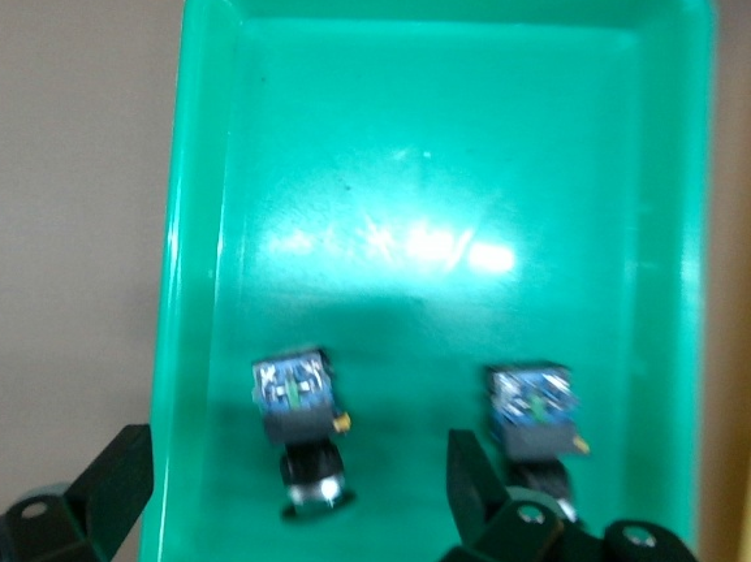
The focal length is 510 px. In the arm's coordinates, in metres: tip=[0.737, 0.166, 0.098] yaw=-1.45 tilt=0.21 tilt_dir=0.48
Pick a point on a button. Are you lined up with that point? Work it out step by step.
Button: at (302, 419)
Going straight down, the gripper lands at: (323, 401)
Gap right in the picture: about -0.009 m
Gap up in the picture: about -0.008 m
Picture right, in the arm's axes = (cos(yaw), sin(yaw)) = (cos(-1.45), sin(-1.45)) = (0.121, -0.993)
Picture up, in the arm's axes = (-sin(yaw), cos(yaw)) = (0.993, 0.121)
Move = gap right * picture right + gap up * picture up = -0.009 * (0.121, -0.993) + (-0.008) * (0.993, 0.121) = (-0.009, 0.008) m
Target = tip + move = (0.737, 0.166) + (-0.009, 0.008) = (0.728, 0.174) m
Distance to move = sqrt((-0.009)^2 + 0.008^2) = 0.012 m
Lined up (within 0.02 m)? 0.012 < 0.02, so yes
